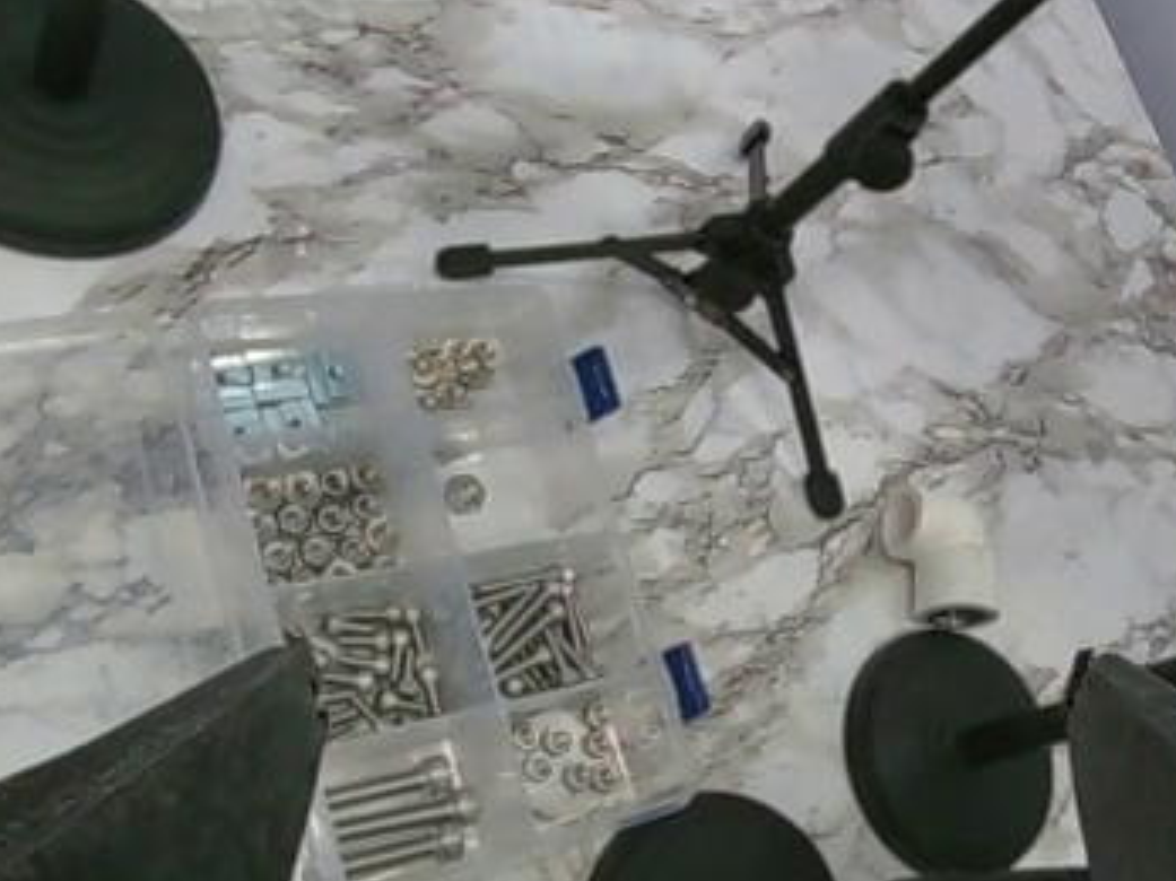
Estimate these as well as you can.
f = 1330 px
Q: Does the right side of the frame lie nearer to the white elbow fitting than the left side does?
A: yes
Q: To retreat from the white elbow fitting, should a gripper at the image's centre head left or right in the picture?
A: left
